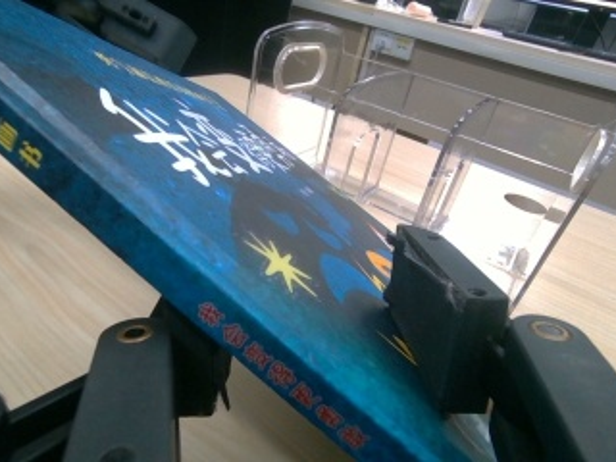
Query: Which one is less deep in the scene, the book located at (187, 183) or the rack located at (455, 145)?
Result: Looks like the book.
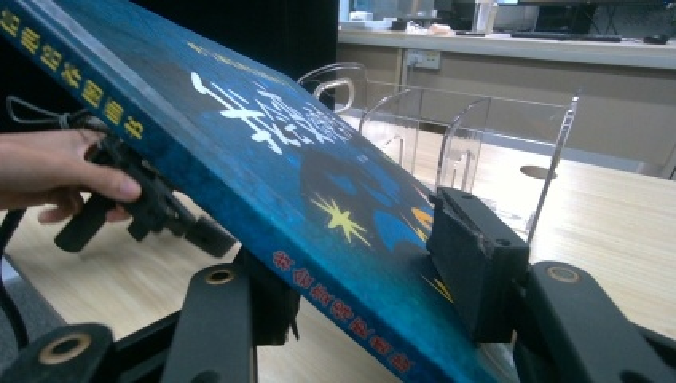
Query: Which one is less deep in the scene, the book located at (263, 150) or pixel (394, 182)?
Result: Looks like the book located at (263, 150).
